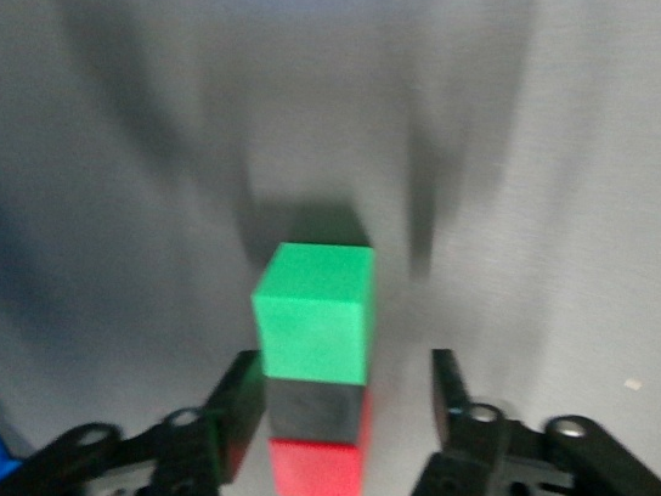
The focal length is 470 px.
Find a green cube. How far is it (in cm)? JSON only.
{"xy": [312, 298], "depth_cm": 14.3}
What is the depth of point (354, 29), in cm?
14.3
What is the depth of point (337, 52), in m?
0.146
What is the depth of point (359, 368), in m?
0.152
